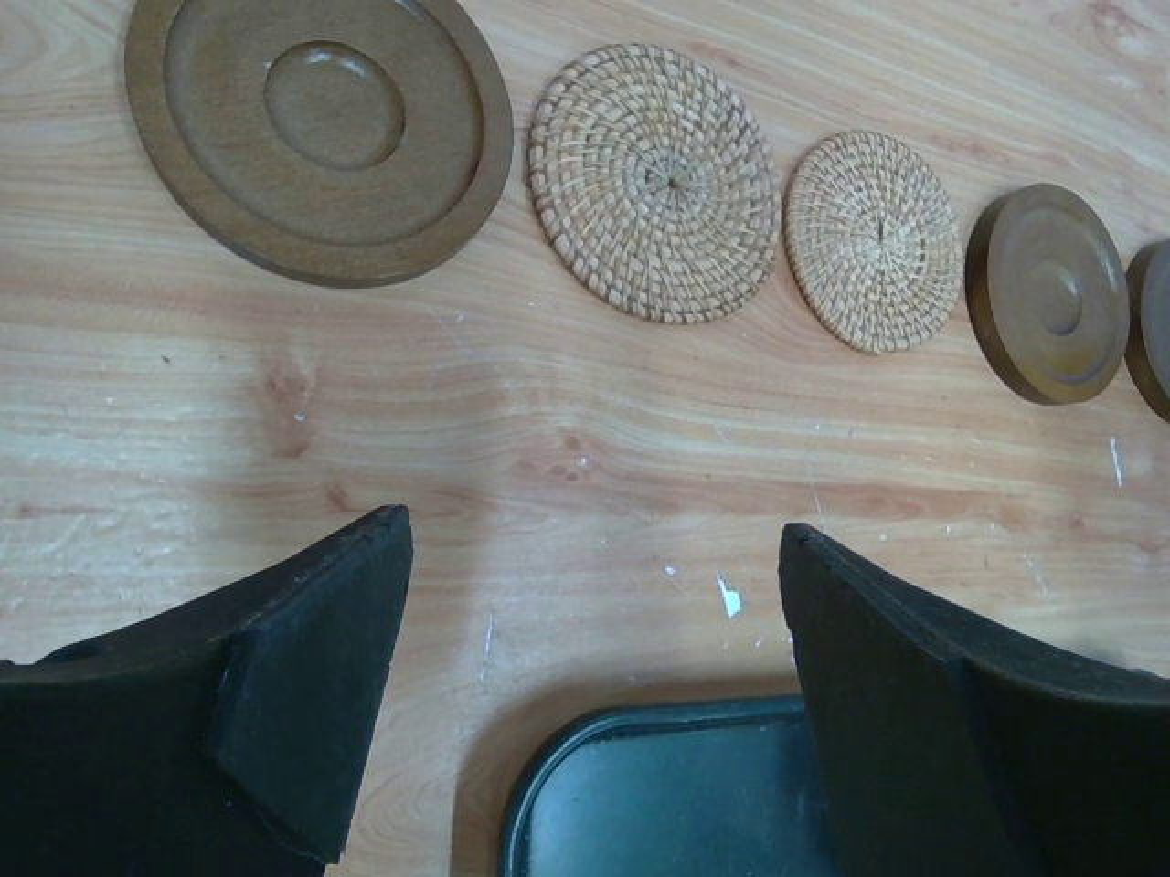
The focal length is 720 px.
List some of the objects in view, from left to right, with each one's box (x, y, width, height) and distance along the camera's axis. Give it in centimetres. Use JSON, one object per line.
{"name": "round brown wooden plate", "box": [126, 0, 388, 287], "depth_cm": 21.7}
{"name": "dark green tray", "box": [499, 696, 340, 181], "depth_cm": 25.5}
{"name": "round woven rattan coaster", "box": [528, 44, 253, 279], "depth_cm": 26.2}
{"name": "round woven rattan coaster", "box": [784, 132, 179, 222], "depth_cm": 30.5}
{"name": "round brown wooden plate", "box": [967, 185, 163, 219], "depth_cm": 34.8}

